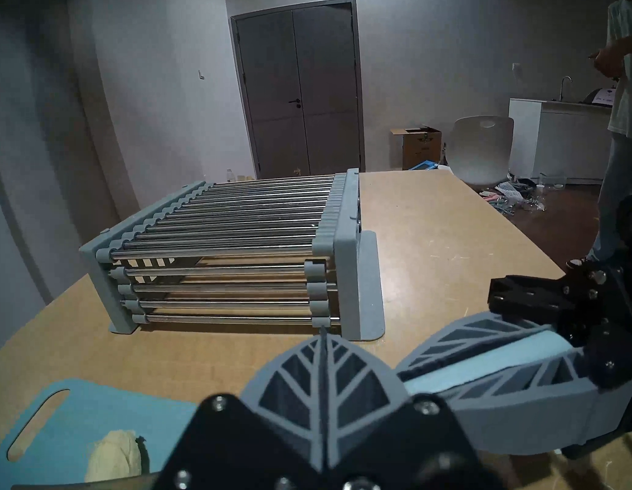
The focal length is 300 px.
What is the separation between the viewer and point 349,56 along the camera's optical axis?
136.66 inches

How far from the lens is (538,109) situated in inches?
105.26

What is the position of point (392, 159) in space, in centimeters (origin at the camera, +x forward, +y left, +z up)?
(394.1, -101.2, 116.0)

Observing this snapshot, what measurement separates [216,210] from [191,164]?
226.0cm

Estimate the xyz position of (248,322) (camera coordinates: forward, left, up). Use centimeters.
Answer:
(25.0, 5.8, -6.5)

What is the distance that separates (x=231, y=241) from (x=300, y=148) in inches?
158.08

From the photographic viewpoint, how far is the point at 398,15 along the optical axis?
10.558 ft

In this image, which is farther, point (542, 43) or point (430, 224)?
point (542, 43)

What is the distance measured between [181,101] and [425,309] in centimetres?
251.4

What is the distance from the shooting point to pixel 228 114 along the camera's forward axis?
3502 mm

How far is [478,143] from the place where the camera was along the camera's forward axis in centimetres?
165.6

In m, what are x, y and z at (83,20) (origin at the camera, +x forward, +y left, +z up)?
(1.285, 1.263, 1.224)

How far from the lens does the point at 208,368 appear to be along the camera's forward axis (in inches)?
8.61

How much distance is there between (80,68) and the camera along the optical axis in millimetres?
1406

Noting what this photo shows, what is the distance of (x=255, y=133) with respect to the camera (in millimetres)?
4022

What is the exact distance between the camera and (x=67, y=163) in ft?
4.688

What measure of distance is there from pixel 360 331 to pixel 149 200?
6.432 ft

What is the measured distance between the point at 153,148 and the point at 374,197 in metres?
1.844

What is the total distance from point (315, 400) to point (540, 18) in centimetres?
485.8

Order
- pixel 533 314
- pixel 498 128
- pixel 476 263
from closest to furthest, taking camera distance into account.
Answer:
pixel 533 314
pixel 476 263
pixel 498 128

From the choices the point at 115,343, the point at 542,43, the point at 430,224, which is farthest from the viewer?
the point at 542,43

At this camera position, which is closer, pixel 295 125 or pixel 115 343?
pixel 115 343

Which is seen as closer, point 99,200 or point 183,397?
point 183,397
